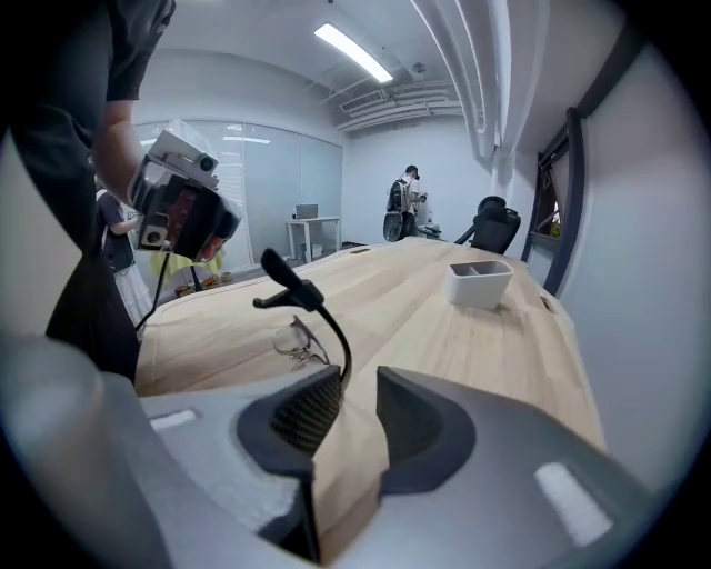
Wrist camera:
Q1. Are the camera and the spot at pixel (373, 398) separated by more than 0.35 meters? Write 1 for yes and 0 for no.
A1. 0

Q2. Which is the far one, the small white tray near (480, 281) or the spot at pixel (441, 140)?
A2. Probably the spot at pixel (441, 140).

